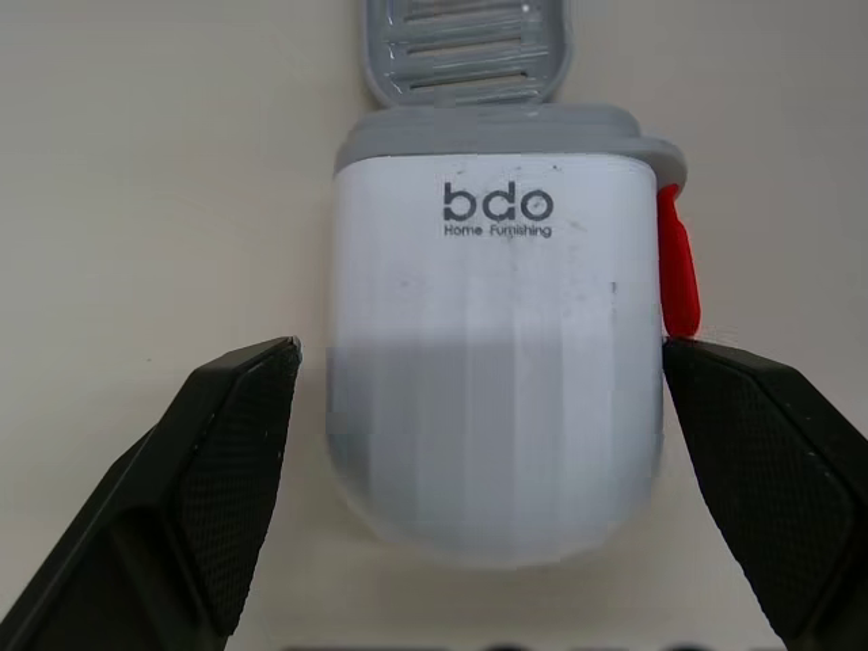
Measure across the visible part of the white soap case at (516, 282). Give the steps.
Actual size ≈ 7.0 cm
Opposite edges: (333, 276), (694, 289)
Apparent size = sqrt((694 - 333)^2 + (289 - 276)^2) = 361 px
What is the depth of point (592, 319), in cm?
8.8
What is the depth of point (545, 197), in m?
0.093
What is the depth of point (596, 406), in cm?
8.6
